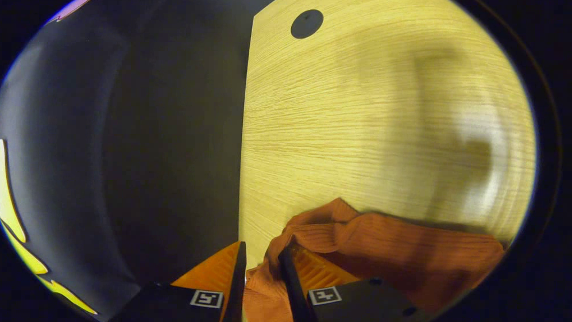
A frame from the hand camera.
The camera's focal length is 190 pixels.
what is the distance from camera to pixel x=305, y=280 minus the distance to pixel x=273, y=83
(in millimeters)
approx. -155 mm
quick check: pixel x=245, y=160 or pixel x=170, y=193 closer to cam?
pixel x=170, y=193
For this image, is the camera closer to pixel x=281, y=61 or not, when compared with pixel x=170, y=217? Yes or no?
no
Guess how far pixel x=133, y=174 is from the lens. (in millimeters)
approx. 153 mm
